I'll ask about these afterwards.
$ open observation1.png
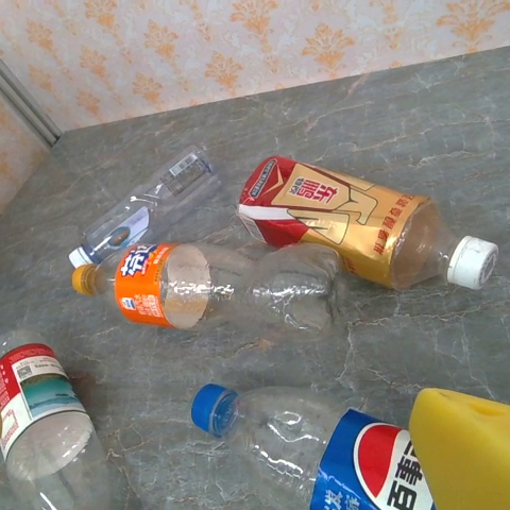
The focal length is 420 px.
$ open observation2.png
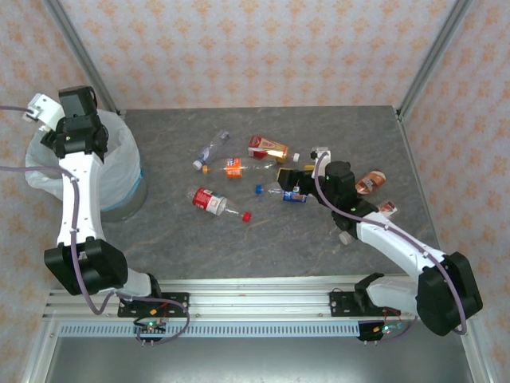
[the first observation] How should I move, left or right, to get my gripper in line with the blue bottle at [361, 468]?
Right
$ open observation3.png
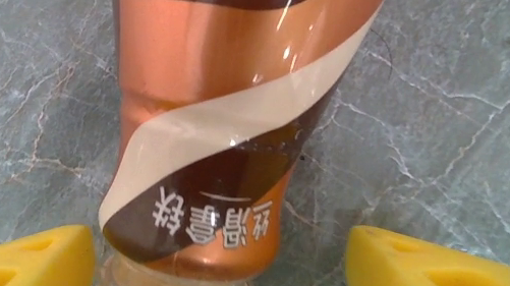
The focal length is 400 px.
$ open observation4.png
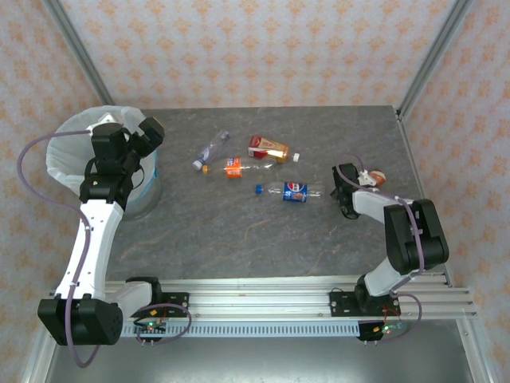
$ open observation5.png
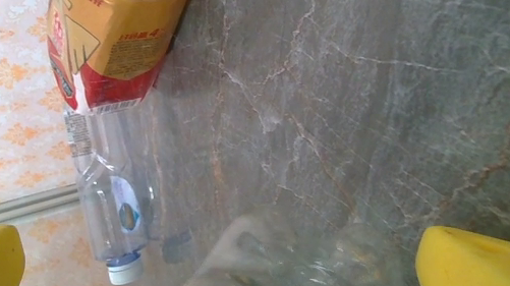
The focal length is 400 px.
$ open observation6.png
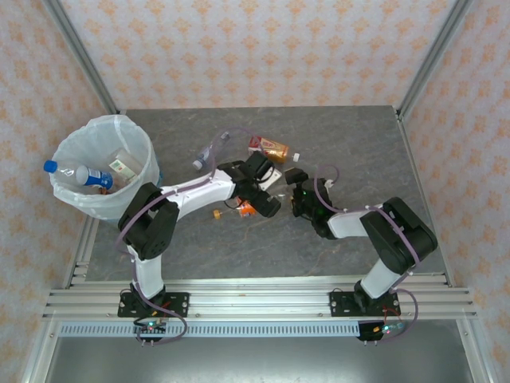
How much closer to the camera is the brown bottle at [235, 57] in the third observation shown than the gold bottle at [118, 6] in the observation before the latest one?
0.110 meters
